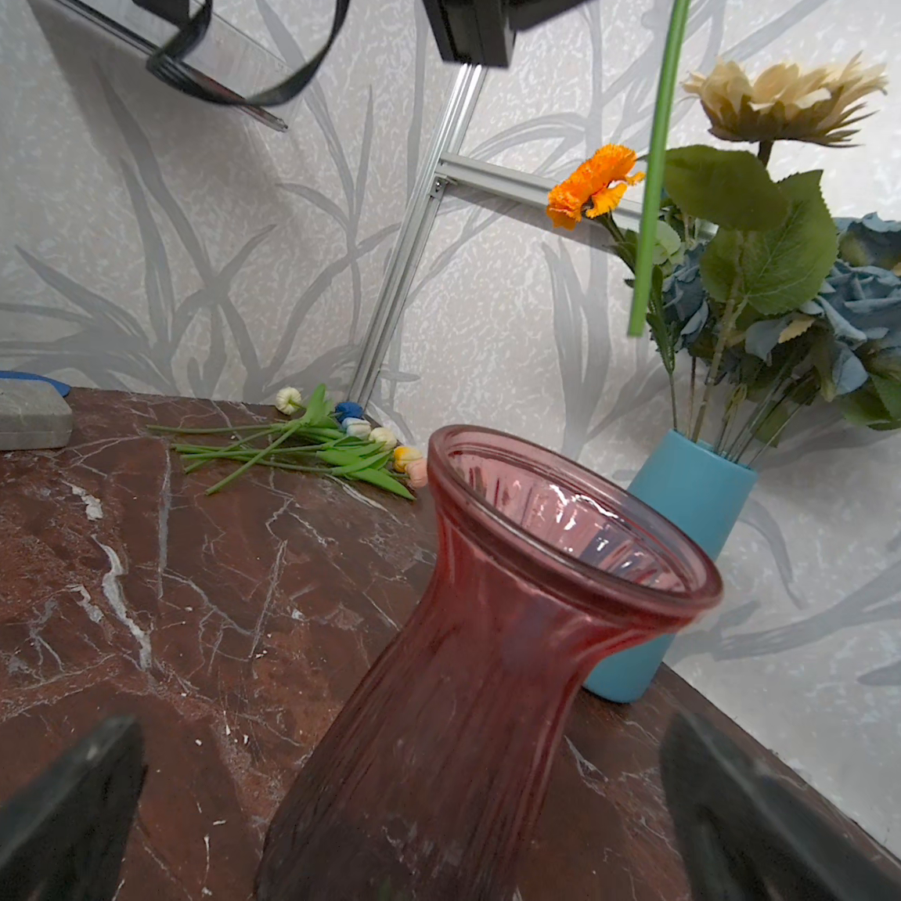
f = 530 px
Measuring distance in pixels from the image's bottom edge, which of the teal vase or the orange marigold is closer?
Answer: The teal vase
Would shoving the orange marigold rightward bring it closer to the middle of the picture?
Answer: No
Suppose the image were accidentally flipped top-to-bottom. On which side of centre would the orange marigold then be, left or right?
Answer: Right
In the camera's view, would moving the gripper a little to the left bring it sideways nearer to the teal vase?
Answer: No
